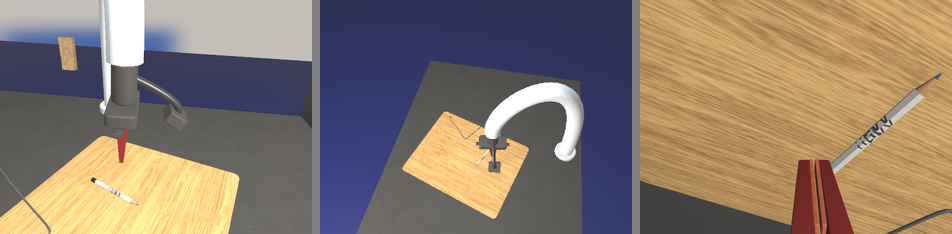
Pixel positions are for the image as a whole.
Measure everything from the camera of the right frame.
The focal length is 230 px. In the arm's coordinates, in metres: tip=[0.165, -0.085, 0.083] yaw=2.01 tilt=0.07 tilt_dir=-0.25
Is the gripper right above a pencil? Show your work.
Pencil: at (884, 123)
Spot straight below the gripper: (812, 117)
Gap right in the image ≈ 0.050 m
Gap up in the image ≈ 0.002 m
Image right, in the arm's axes = (cos(yaw), sin(yaw)) = (cos(2.01), sin(2.01)) = (-0.425, 0.905)
Image up, in the arm's axes = (-sin(yaw), cos(yaw)) = (-0.905, -0.425)
Move = gap right · image right + gap up · image up = 0.050 · (-0.425, 0.905) + 0.002 · (-0.905, -0.425) = (-0.023, 0.044) m
Goal = tip + move = (0.165, -0.085) + (-0.023, 0.044) = (0.142, -0.041) m
Length of the move = √((-0.023)² + 0.044²) = 0.050 m
Lined up (within 0.02 m)? 0.050 ≥ 0.02, so no
